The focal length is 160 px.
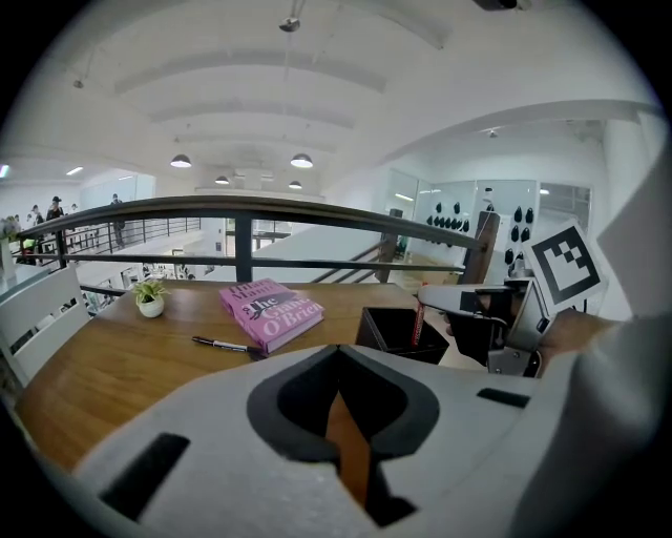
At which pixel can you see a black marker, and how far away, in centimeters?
(225, 344), 23.3 centimeters

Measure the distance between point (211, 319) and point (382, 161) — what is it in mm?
3289

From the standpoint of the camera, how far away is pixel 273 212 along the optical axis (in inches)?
20.18

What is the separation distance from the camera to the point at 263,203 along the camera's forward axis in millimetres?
490

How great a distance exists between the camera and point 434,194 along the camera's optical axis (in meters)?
3.37

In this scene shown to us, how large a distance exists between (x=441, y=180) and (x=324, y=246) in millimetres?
3421

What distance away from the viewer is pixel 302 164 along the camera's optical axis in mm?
3292

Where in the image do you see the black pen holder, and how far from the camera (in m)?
(391, 330), 0.226 m

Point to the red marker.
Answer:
(417, 322)

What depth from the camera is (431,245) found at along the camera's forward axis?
341.4 cm

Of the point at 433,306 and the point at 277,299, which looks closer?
the point at 433,306

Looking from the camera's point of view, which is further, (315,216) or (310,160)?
(310,160)

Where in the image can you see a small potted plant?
[150,298]

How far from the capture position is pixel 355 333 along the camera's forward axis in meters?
0.34

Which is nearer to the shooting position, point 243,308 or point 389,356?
point 389,356

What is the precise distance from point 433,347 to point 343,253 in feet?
6.59

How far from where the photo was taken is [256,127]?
2988mm

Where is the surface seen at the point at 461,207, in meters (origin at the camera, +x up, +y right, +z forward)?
(1.273, 2.686, 2.718)

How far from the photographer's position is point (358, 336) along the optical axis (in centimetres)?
21.5

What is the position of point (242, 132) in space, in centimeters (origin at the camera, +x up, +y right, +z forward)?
(357.1, -246.9, 306.7)

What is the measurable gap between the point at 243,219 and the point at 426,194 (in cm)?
428.1

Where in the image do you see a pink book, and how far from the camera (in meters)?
(272, 312), 0.319 meters
